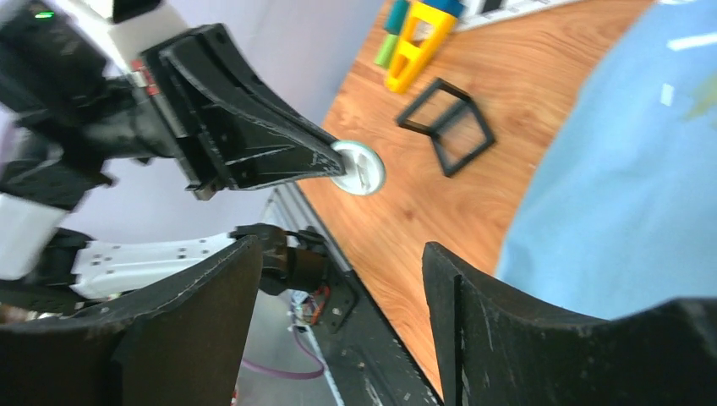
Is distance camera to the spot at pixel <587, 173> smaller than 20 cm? no
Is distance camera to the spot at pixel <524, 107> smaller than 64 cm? yes
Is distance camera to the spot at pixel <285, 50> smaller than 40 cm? no
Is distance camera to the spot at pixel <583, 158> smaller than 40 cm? yes
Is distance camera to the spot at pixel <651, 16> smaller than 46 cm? yes
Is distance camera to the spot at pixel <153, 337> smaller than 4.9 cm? no
